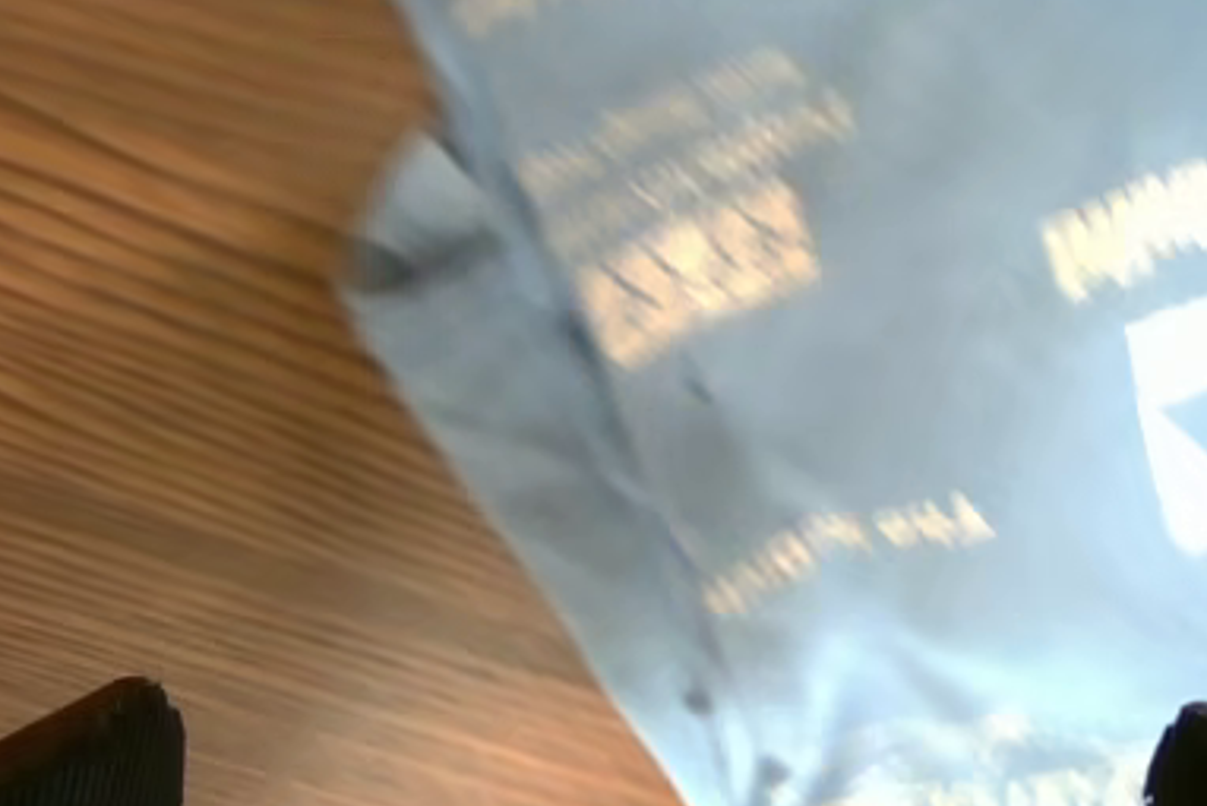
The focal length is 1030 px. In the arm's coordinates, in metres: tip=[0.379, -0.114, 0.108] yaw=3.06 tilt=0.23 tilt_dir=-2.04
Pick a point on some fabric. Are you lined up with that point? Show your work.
Fabric: at (974, 289)
Spot straight below the gripper: (619, 408)
Gap right in the image ≈ 0.067 m
Gap up in the image ≈ 0.025 m
Image right, in the arm's axes = (cos(yaw), sin(yaw)) = (cos(3.06), sin(3.06)) = (-0.997, 0.082)
Image up, in the arm's axes = (-sin(yaw), cos(yaw)) = (-0.082, -0.997)
Move = gap right * image right + gap up * image up = 0.067 * (-0.997, 0.082) + 0.025 * (-0.082, -0.997) = (-0.069, -0.019) m
Goal = tip + move = (0.379, -0.114) + (-0.069, -0.019) = (0.310, -0.133) m
Distance to move = sqrt((-0.069)^2 + (-0.019)^2) = 0.072 m
Lined up (within 0.02 m)? 0.072 >= 0.02, so no
